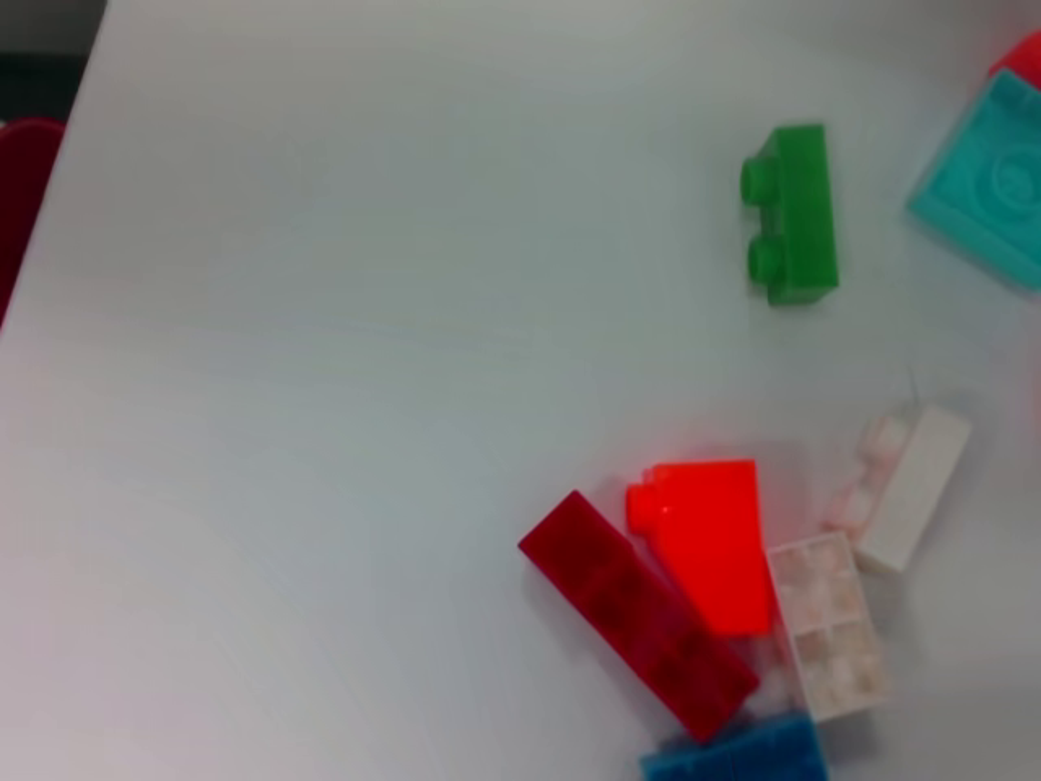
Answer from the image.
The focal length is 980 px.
How far should the jaws open to grab the green block at x=786, y=183? -> The true width of the green block at x=786, y=183 is 1.3 centimeters.
What length does the green block at x=786, y=183 have? -> The longest visible dimension of the green block at x=786, y=183 is 3.3 centimeters.
